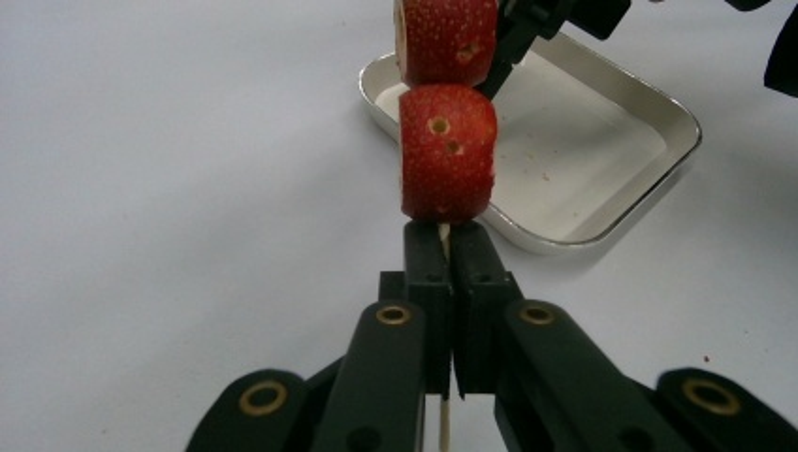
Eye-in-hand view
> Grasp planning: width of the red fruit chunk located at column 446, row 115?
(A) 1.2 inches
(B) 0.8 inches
B
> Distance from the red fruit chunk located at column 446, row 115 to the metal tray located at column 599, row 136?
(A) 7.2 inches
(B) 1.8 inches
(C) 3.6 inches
A
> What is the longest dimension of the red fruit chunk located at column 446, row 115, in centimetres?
3.0 centimetres
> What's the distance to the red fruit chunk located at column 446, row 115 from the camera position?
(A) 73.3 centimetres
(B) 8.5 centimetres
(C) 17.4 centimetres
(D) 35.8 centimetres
B
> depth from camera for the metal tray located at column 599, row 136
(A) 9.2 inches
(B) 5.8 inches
A
